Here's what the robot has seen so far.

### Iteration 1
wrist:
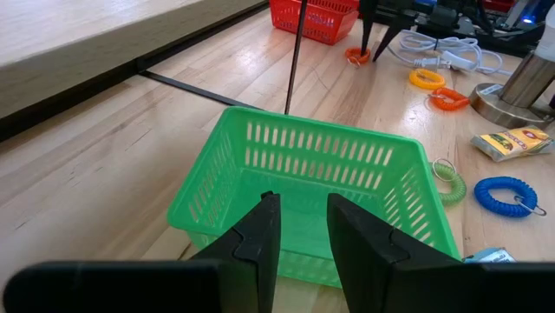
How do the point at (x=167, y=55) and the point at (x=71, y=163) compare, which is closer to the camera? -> The point at (x=71, y=163).

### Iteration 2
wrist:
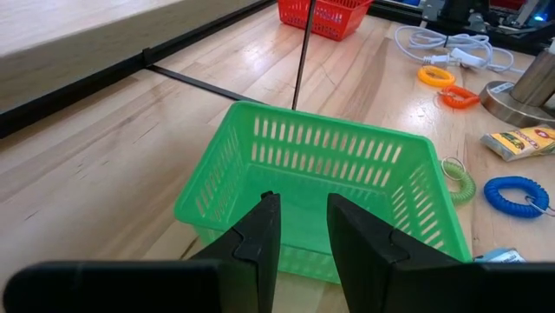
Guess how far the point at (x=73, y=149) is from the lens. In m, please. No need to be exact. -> About 0.25m.
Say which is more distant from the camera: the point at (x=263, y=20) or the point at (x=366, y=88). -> The point at (x=263, y=20).
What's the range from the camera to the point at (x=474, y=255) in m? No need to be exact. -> About 0.21m.

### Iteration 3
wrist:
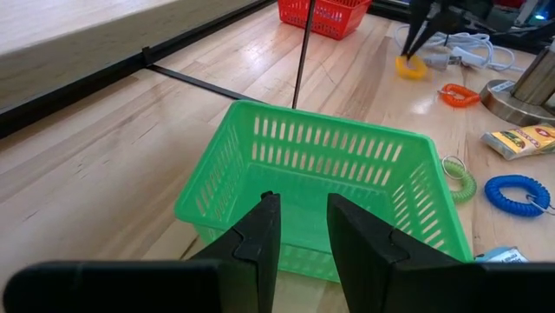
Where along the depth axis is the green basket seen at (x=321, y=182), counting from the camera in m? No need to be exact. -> About 0.25m.
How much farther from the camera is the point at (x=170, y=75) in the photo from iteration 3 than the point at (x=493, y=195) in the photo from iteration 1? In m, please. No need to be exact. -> 0.09m.
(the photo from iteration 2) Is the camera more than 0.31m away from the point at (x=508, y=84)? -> Yes.

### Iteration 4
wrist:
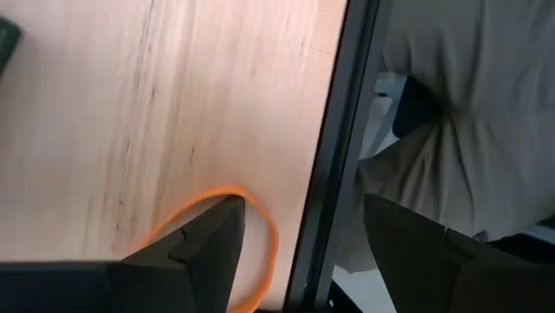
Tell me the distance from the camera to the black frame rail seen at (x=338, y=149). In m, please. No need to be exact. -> About 0.10m.

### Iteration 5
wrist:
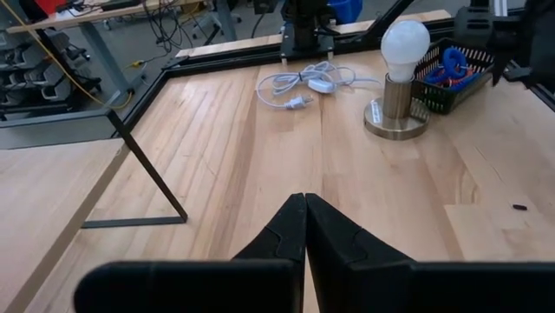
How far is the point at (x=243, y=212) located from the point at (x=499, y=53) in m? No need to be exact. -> About 0.37m.
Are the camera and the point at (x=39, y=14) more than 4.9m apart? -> No.
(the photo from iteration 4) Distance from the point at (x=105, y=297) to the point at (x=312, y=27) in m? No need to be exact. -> About 0.09m.
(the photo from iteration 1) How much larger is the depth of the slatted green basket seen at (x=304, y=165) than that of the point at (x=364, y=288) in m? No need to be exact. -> About 0.17m.
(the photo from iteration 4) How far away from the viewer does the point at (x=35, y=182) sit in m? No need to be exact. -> About 0.08m.
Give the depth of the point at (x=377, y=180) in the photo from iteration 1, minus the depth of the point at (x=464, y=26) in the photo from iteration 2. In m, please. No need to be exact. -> -0.32m.
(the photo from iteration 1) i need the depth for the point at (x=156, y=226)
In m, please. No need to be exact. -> About 0.21m.
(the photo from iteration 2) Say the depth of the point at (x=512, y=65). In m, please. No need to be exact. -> About 0.50m.
